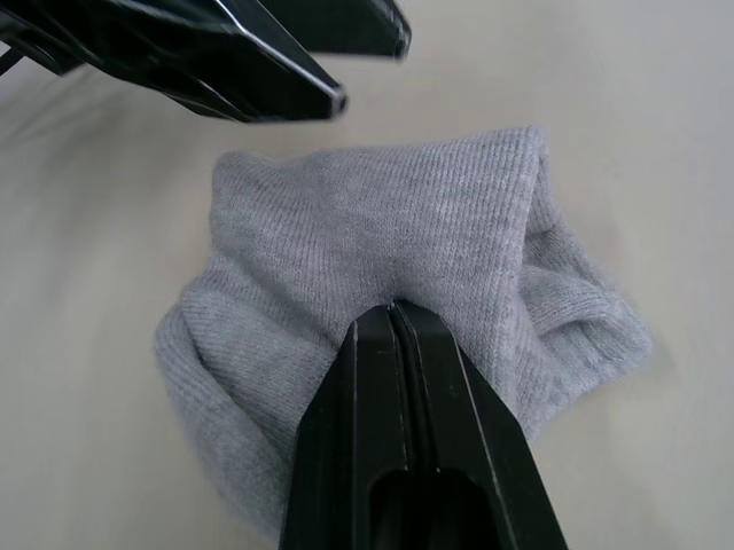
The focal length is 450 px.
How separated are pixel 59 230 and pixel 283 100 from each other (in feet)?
0.444

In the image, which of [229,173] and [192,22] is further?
[229,173]

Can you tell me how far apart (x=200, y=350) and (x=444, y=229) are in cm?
5.7

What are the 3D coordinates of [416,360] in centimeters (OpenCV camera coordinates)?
(0.8, 1.4, 6.9)

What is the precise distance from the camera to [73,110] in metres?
0.211

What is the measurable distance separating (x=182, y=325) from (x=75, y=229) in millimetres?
96

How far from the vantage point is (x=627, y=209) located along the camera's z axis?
0.107 m

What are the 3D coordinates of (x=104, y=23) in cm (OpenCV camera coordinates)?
(-4.6, -4.5, 8.0)

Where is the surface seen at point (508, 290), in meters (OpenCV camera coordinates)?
(0.028, 0.004, 0.086)

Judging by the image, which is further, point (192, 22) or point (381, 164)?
point (381, 164)

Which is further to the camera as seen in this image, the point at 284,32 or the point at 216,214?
the point at 216,214

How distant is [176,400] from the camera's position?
0.295 feet

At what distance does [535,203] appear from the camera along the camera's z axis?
97mm

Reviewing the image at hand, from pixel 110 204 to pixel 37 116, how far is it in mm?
95

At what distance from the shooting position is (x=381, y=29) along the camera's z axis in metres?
0.096

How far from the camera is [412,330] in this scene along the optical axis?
0.249ft

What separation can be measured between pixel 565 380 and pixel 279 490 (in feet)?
0.191

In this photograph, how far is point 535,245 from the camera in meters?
0.101

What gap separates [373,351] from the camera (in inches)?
2.75

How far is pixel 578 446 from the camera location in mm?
87
